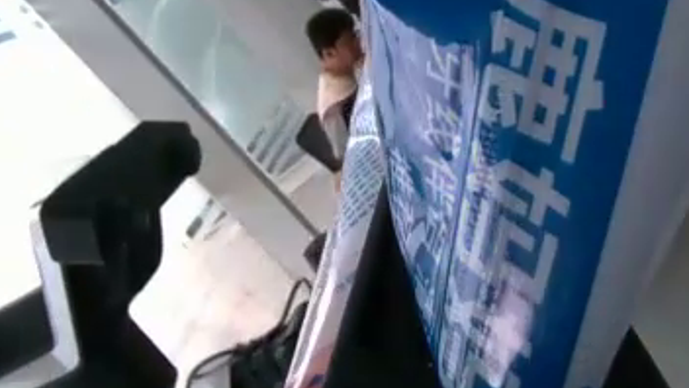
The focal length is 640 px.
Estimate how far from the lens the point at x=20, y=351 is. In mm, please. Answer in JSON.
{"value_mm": 314}
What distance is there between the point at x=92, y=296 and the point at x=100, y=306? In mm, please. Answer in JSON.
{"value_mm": 8}
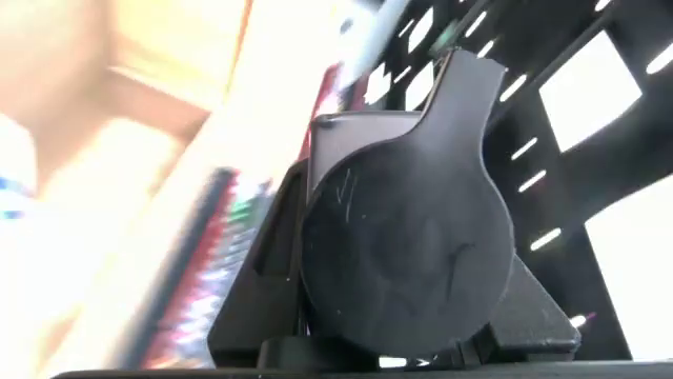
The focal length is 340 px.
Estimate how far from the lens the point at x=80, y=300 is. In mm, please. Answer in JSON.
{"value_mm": 549}
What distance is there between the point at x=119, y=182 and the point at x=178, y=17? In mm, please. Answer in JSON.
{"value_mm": 349}
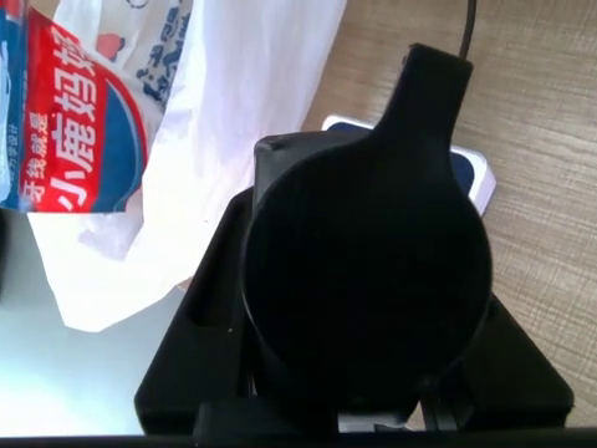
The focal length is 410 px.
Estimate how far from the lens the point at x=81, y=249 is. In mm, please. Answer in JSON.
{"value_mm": 312}
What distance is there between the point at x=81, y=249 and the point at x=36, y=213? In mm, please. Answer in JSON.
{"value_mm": 41}
